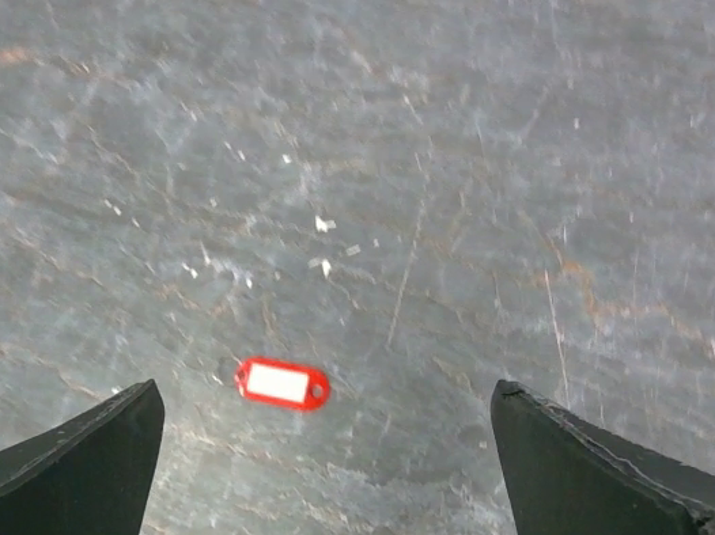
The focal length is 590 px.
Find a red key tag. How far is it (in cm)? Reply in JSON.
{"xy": [280, 383], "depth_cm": 30.1}
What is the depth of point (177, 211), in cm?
33.0
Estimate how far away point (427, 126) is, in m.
0.335
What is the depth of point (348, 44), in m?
0.352
